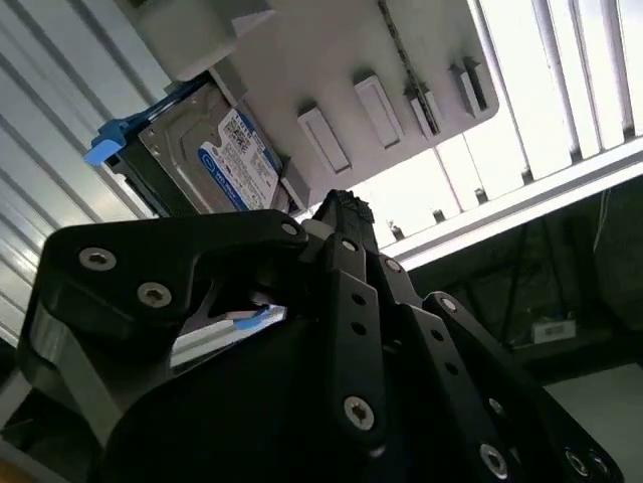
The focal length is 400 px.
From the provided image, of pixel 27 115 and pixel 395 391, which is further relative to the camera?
pixel 27 115

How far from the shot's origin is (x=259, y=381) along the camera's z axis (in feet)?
0.232

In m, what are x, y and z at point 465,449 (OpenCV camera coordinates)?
(0.024, 0.034, 0.065)

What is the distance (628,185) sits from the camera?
4.015ft

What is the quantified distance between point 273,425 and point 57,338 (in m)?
0.041

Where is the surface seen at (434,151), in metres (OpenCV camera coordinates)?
(0.095, -0.073, 0.329)

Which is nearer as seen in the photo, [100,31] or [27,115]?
[100,31]

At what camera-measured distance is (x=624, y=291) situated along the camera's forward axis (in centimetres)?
142.1

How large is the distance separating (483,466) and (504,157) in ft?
1.024

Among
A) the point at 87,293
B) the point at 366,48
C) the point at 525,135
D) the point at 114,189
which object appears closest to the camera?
the point at 87,293

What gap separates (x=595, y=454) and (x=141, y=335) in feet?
0.310

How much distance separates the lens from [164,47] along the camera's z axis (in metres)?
0.156

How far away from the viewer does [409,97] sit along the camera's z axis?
0.288 meters

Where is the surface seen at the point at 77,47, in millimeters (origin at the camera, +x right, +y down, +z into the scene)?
(-178, -141, 291)

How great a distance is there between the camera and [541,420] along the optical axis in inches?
3.40

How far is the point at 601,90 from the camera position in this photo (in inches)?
11.70

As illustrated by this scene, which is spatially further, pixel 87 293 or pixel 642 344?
pixel 642 344

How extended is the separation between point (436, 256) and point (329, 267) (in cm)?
29.9

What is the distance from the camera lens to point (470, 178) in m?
0.340

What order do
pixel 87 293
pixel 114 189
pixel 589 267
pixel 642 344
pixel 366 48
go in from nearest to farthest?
pixel 87 293, pixel 366 48, pixel 114 189, pixel 589 267, pixel 642 344

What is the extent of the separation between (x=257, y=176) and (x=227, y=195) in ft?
0.174

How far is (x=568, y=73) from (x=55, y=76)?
1.269 feet

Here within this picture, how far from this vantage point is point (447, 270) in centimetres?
136.4
